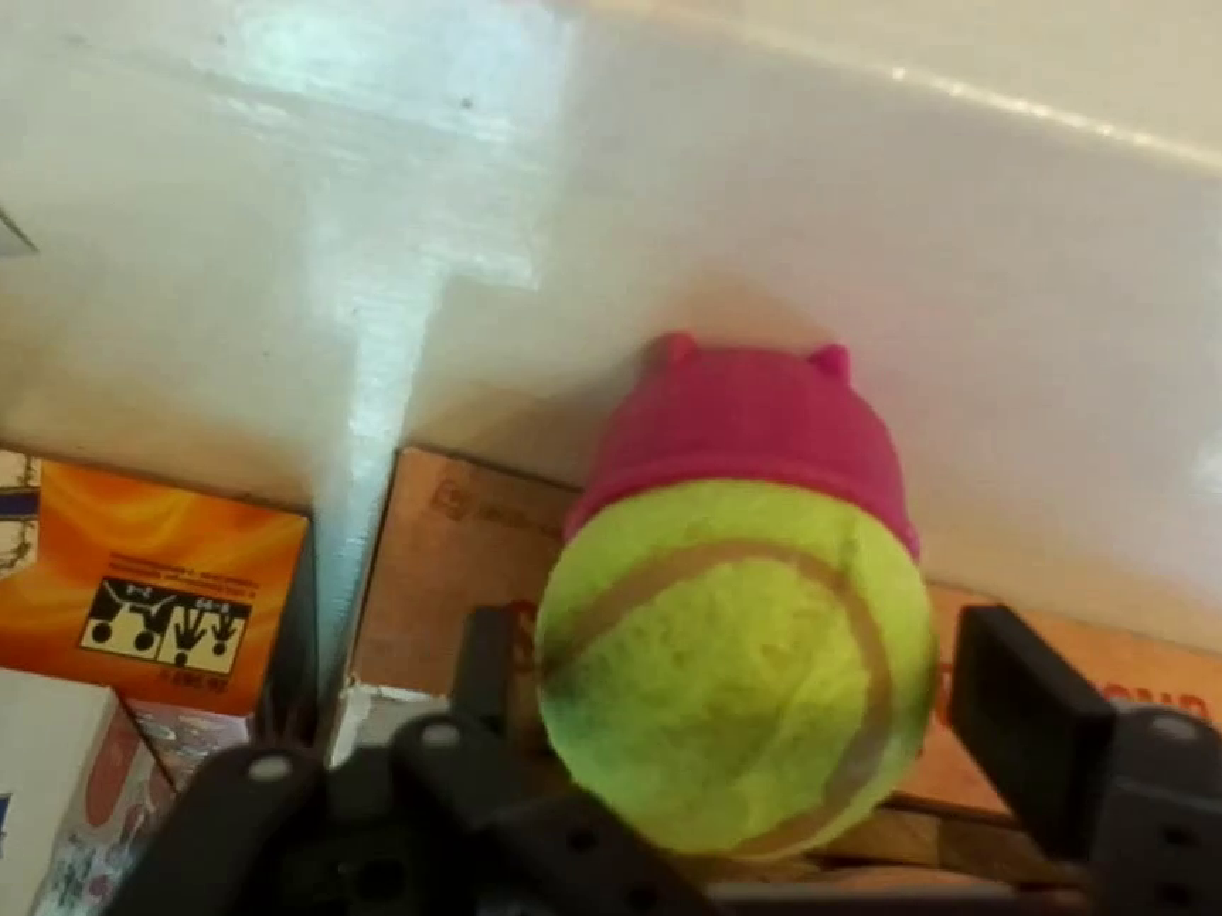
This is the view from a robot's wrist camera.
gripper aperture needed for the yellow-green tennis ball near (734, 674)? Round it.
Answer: My estimate is 6cm.
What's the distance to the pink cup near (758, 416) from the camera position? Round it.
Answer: Around 17cm.
